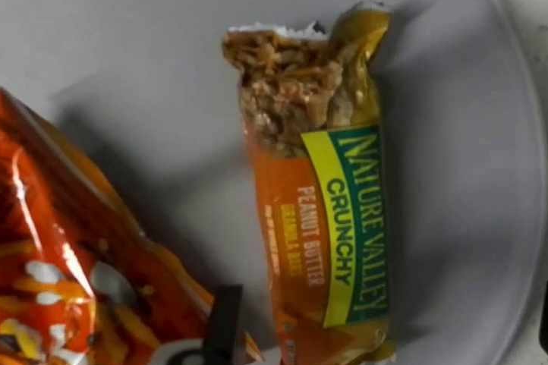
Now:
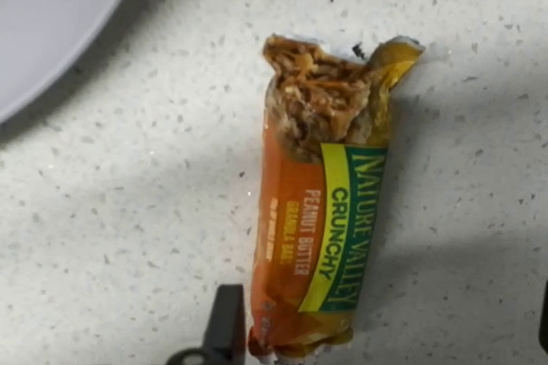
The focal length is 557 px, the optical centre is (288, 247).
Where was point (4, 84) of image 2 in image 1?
out of view
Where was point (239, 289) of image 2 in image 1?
on the gripper
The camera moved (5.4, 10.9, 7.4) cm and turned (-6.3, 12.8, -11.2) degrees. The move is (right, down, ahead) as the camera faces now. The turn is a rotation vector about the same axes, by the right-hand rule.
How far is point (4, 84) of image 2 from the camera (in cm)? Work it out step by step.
Match in image 1: out of view, so can't triangulate
Depth by eye ≈ 16.5 cm
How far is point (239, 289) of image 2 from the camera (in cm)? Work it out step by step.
Match in image 1: it moves with the camera, so can't triangulate
Depth by eye ≈ 15.1 cm
